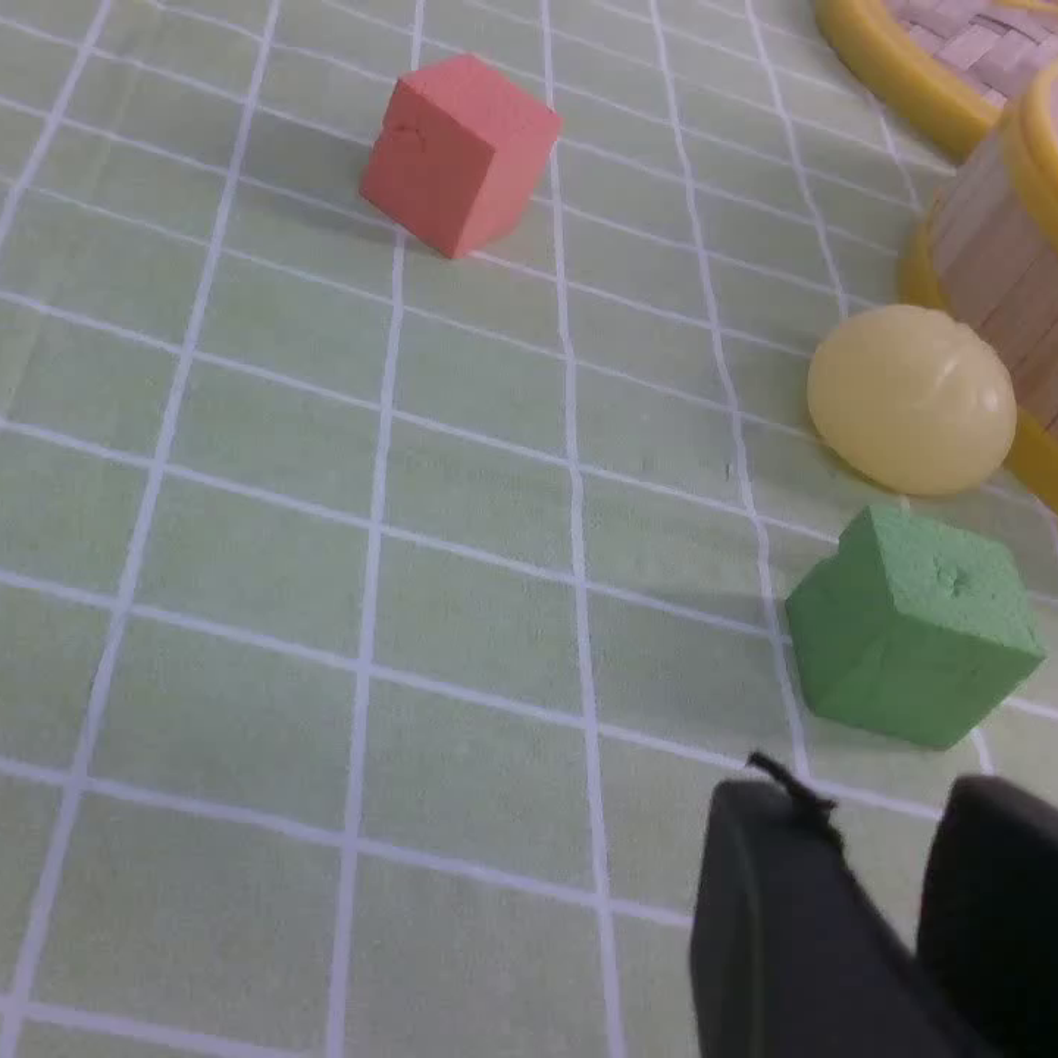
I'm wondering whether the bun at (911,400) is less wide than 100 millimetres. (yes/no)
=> yes
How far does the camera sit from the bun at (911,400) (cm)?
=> Approximately 33.5 centimetres.
